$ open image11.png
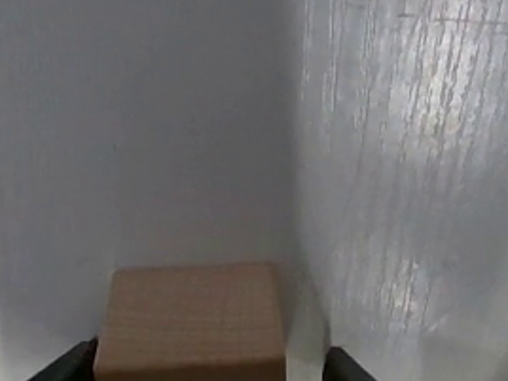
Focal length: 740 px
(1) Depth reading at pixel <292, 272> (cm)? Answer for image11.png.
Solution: 14 cm.
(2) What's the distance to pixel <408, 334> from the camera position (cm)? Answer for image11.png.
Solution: 15 cm.
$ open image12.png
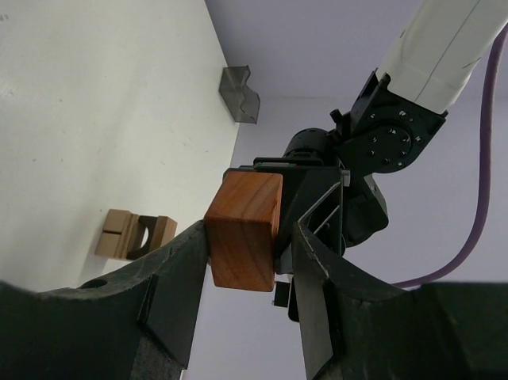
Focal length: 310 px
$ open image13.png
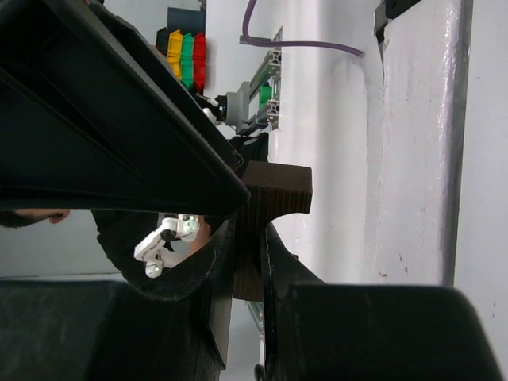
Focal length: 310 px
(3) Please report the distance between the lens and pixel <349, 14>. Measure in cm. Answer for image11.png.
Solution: 12 cm.
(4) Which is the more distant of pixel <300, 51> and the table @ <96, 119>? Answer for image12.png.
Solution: Pixel <300, 51>.
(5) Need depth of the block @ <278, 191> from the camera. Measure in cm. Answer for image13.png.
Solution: 12 cm.
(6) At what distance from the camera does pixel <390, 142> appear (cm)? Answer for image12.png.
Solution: 25 cm.
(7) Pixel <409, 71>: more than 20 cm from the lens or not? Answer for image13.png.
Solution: Yes.
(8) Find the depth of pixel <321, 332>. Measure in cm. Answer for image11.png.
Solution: 15 cm.
